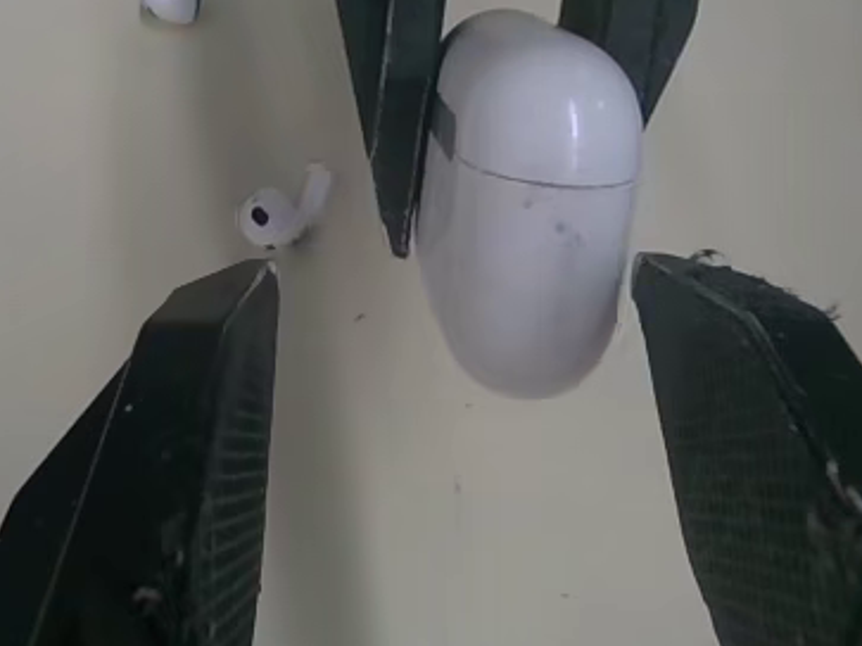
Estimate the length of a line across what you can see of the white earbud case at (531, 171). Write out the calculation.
Physical size ≈ 4.2 cm
Endpoints: (504, 392), (550, 24)
Apparent size = sqrt((550 - 504)^2 + (392 - 24)^2) = 371 px
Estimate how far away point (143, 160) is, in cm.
23.3
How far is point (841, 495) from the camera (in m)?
0.062
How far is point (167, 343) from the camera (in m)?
0.076
